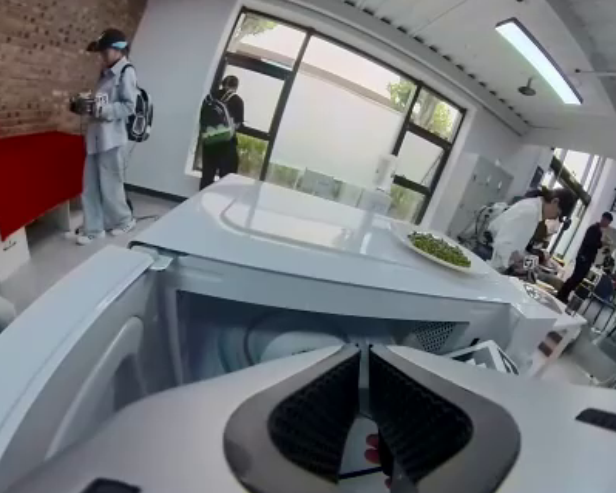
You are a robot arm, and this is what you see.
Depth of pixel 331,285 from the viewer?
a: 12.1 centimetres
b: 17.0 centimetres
b
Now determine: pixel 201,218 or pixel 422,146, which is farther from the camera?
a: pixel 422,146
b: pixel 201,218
a
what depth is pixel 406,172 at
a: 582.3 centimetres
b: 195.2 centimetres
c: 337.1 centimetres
c
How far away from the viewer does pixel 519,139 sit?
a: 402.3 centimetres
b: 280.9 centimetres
b
